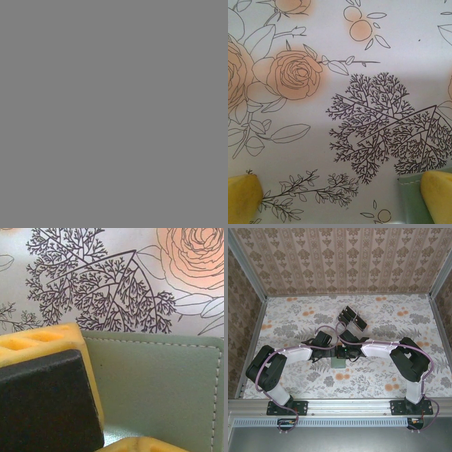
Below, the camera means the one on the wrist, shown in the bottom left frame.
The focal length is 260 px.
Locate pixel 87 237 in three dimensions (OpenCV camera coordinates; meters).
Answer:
(-0.011, -0.045, 0.118)

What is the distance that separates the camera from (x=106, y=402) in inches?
3.99

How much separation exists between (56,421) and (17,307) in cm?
9.7

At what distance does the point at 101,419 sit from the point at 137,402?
1.6cm

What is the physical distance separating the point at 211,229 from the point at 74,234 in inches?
2.39

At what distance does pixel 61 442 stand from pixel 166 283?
0.067 m

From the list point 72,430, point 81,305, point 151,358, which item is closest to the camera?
point 72,430

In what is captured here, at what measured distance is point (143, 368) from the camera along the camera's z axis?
0.093 m

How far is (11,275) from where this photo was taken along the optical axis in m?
0.146

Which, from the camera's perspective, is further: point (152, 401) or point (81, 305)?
point (81, 305)

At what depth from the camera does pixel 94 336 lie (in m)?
0.110

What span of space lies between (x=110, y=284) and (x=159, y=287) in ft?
0.074

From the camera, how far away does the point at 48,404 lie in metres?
0.062

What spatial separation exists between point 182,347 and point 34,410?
5.0cm

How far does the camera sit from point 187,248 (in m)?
0.095

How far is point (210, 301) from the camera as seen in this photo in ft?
0.303

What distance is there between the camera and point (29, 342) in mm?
75

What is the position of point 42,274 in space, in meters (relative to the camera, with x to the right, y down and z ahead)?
(-0.034, -0.032, 0.134)

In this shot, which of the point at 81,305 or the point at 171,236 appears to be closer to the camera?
the point at 171,236

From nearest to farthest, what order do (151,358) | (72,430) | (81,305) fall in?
1. (72,430)
2. (151,358)
3. (81,305)

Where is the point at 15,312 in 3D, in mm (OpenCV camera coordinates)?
(-52, -15, 148)

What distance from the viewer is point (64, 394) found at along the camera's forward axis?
6.6 centimetres
